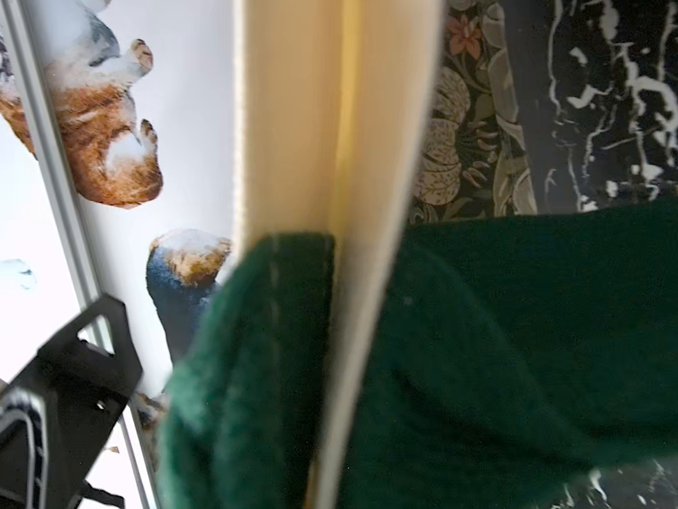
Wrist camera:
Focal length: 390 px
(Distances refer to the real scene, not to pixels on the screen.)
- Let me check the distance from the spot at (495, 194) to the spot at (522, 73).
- 0.080 meters.
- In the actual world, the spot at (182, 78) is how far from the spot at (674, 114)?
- 0.584 meters.
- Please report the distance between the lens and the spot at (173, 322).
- 0.615 meters.
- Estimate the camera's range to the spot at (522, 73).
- 0.248 meters.
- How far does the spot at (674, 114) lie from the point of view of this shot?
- 0.180 meters.
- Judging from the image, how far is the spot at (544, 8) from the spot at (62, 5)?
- 0.608 meters.
